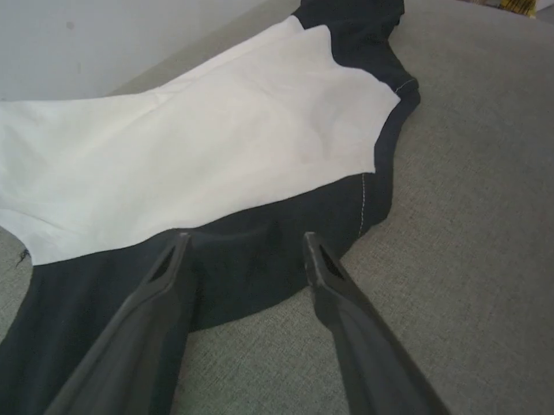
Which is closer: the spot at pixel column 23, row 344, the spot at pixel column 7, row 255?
The spot at pixel column 23, row 344.

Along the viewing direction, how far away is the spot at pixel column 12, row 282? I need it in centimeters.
17.0 centimetres.

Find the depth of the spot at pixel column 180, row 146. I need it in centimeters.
19.8 centimetres.

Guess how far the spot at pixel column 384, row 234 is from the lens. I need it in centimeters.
18.6 centimetres.

